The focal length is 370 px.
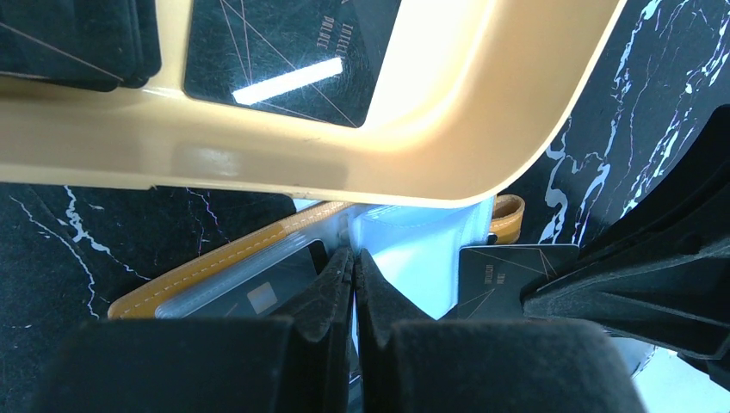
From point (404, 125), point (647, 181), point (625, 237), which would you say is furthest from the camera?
point (647, 181)

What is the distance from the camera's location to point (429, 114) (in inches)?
5.17

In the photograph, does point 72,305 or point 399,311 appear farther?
point 72,305

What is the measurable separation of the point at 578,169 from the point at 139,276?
230 mm

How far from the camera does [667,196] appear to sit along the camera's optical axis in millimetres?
155

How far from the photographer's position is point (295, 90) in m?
0.103

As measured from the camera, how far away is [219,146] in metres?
0.083

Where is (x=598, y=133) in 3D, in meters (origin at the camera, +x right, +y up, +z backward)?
(0.139, 0.044, -0.212)

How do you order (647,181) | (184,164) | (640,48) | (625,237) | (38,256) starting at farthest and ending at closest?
(647,181) > (640,48) > (625,237) > (38,256) > (184,164)

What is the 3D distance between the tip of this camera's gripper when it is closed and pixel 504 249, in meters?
0.078

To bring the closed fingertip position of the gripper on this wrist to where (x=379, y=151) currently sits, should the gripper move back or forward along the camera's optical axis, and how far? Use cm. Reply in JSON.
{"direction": "back", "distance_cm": 2.8}

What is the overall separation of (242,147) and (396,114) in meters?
0.058

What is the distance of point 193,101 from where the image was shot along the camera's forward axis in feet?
0.300

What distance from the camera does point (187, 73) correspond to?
0.087m

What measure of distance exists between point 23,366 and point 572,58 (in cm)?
18.3

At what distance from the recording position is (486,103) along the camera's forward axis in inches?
4.92

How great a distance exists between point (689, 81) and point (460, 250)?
8.13 inches

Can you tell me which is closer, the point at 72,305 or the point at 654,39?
the point at 72,305

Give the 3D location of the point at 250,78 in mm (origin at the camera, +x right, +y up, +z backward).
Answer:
(-28, 34, -95)

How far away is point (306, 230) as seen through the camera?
131mm

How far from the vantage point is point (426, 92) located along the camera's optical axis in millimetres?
127

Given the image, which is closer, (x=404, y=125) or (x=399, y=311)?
(x=399, y=311)

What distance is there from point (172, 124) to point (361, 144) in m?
0.056

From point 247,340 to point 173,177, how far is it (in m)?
0.038

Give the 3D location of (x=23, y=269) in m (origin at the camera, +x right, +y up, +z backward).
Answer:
(-0.087, -0.015, -0.095)

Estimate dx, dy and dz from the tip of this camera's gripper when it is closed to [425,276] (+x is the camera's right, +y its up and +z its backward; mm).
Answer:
(34, -14, -26)

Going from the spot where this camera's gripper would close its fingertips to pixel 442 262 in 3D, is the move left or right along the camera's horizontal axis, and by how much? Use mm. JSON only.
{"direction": "right", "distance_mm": 42}
